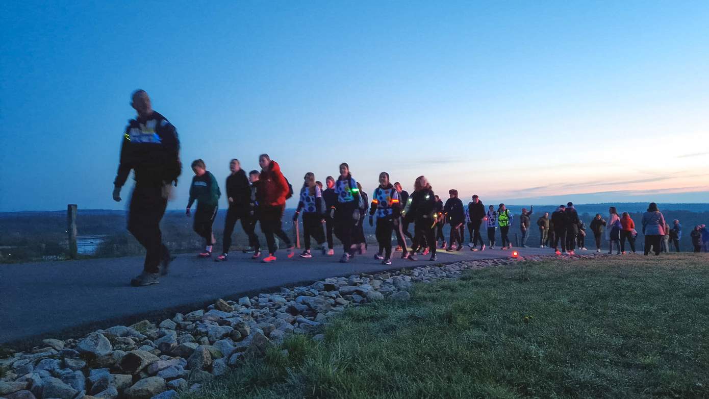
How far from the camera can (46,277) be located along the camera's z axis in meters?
6.97

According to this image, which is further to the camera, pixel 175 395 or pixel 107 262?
pixel 107 262

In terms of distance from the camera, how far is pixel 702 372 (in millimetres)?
3199

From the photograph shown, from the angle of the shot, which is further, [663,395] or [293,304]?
[293,304]

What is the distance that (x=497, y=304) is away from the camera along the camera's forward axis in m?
5.50

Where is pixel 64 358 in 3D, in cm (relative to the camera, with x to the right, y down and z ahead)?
(-225, 124, 359)

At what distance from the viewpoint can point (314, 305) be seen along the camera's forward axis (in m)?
5.59

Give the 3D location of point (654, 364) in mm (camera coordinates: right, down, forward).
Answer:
(2165, 1186, 3334)

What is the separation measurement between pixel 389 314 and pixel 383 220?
16.9 ft

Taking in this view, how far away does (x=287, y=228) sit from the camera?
17156 mm

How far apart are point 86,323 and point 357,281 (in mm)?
4083

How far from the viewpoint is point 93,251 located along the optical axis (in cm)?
1141

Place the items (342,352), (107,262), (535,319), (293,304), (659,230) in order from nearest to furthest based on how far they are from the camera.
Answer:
1. (342,352)
2. (535,319)
3. (293,304)
4. (107,262)
5. (659,230)

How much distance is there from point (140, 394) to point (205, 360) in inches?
22.7

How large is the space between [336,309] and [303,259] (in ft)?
16.6

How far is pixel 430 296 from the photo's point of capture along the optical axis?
606 cm

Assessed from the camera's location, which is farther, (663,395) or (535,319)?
(535,319)

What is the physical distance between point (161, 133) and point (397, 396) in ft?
14.9

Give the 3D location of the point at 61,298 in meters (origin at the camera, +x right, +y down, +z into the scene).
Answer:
(-3.46, 1.17, 5.46)

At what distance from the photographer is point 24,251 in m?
11.7

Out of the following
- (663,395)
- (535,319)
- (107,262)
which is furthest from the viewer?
(107,262)

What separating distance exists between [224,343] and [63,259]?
796 cm

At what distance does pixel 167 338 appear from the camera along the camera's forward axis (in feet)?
13.5
